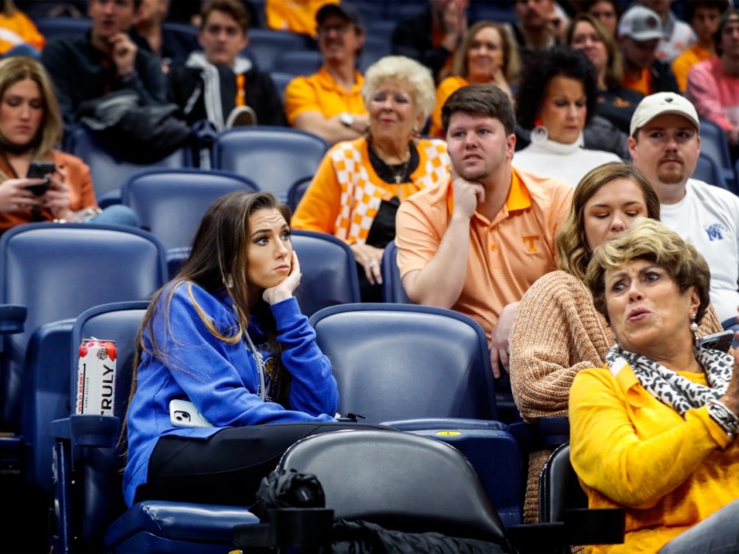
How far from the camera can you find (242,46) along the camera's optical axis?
11.5 m

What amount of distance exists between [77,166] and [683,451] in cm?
497

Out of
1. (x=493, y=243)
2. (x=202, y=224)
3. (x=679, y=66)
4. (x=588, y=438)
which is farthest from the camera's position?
(x=679, y=66)

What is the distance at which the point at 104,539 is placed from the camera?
5.27 metres

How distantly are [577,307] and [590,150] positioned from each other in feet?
10.6

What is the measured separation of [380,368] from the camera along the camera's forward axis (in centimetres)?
614

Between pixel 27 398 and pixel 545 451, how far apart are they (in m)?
1.71

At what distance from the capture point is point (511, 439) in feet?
16.8

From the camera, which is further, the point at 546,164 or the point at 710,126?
the point at 710,126

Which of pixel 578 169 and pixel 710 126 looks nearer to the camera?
pixel 578 169

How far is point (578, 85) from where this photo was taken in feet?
28.6

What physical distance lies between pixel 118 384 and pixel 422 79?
11.6 feet

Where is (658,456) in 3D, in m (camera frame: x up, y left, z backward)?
(-0.33, -0.52, -4.19)

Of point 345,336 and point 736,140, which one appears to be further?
point 736,140

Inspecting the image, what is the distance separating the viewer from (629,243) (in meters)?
4.82

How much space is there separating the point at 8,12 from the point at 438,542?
29.8ft

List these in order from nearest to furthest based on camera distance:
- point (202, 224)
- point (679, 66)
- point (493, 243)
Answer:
point (202, 224), point (493, 243), point (679, 66)

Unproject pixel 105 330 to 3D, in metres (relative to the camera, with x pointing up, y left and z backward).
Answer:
(-0.13, 0.66, -5.80)

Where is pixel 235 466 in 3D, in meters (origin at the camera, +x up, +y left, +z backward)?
(-0.41, 0.29, -4.95)

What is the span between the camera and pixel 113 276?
7136 mm

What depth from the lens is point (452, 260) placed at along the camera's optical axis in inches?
265

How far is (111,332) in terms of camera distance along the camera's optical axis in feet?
19.0

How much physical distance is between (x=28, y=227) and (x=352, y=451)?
3077 mm
